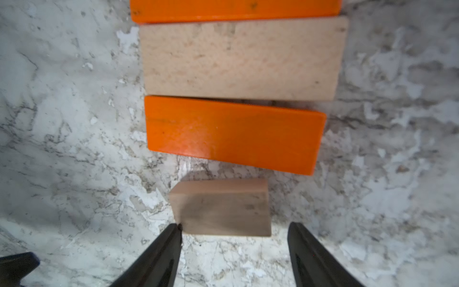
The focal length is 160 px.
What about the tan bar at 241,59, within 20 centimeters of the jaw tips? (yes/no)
Yes

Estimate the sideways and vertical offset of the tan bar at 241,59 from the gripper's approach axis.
Right by 0.4 centimeters / up by 8.7 centimeters

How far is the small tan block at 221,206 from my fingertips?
Approximately 1.9 centimeters

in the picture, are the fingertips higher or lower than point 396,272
Higher

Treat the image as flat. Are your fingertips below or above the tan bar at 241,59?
Below

